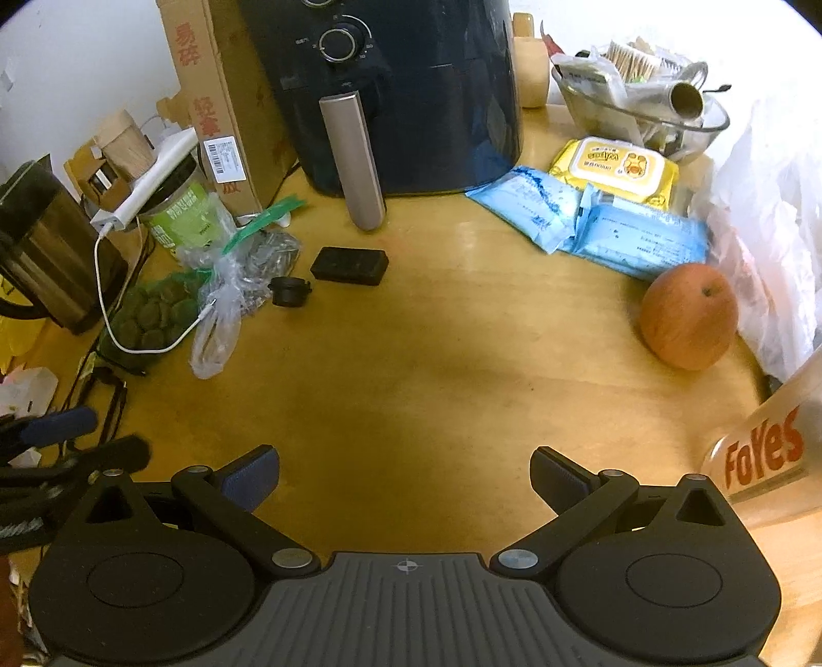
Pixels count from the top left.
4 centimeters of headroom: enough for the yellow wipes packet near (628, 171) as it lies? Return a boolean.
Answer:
false
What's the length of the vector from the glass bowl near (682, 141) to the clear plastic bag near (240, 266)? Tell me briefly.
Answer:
Somewhere around 49.3 centimeters.
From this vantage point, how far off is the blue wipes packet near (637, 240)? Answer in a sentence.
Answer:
The depth is 26.7 centimeters.
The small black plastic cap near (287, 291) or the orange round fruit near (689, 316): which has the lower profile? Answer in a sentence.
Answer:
The small black plastic cap is less tall.
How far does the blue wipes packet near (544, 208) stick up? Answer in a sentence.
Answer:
I'd say 2.8 centimeters.
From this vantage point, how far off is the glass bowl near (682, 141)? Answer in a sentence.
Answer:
It's about 28.9 centimeters away.
